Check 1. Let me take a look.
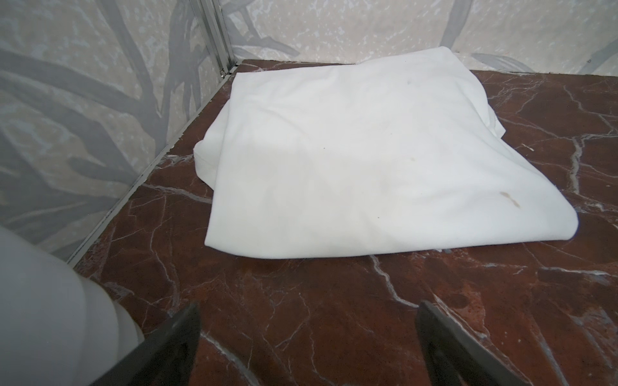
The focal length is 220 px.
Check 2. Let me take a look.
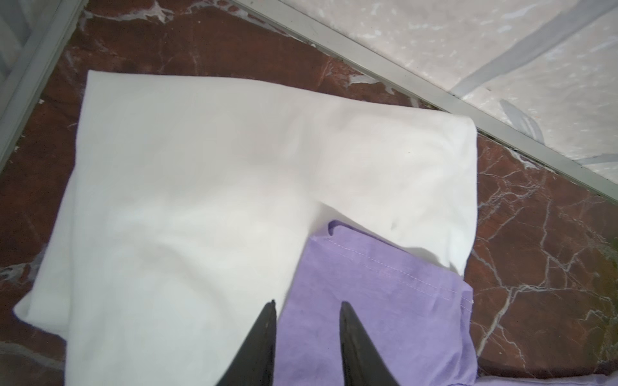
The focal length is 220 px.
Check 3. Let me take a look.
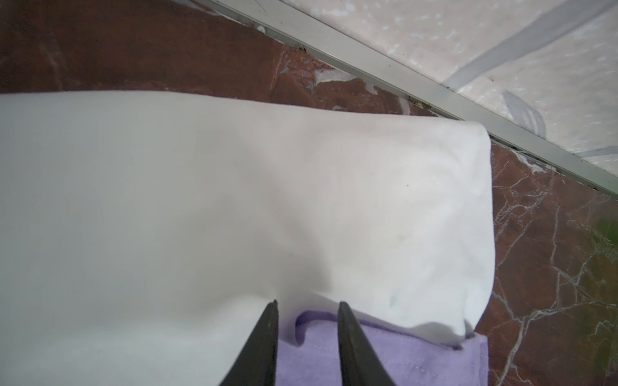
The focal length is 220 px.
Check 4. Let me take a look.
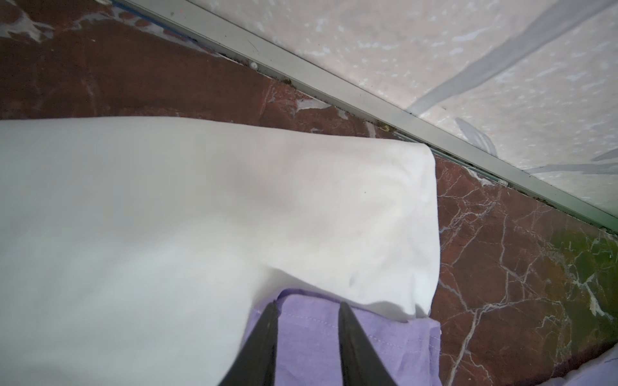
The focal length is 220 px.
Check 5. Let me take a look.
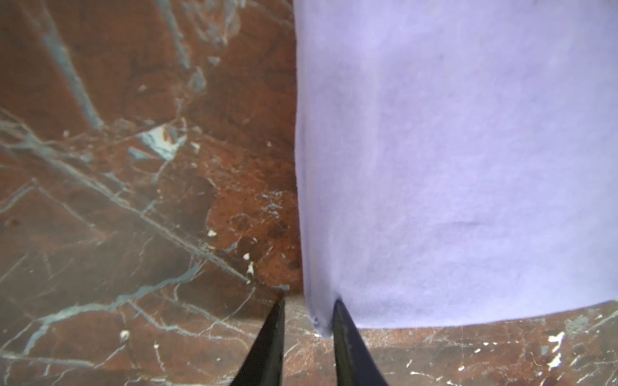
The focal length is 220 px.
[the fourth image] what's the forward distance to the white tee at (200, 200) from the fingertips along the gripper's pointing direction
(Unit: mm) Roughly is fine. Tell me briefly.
Around 50 mm to go.
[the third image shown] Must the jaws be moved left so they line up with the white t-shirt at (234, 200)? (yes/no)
yes
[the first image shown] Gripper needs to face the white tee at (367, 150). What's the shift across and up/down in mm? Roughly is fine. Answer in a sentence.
Move the gripper 58 mm to the right and 30 mm up.
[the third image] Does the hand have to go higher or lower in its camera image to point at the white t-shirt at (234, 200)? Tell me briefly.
Direction: up.
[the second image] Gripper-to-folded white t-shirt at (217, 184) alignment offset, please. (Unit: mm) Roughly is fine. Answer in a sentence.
Move 59 mm to the left and 26 mm up to align with the folded white t-shirt at (217, 184).
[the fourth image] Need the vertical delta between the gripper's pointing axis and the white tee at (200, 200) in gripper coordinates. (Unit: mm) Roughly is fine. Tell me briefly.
Just 27 mm up.
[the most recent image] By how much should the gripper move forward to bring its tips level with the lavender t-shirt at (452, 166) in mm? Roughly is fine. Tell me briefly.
Something like 7 mm.
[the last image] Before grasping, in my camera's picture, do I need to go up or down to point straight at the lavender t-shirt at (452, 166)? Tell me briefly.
Up from the camera's view.
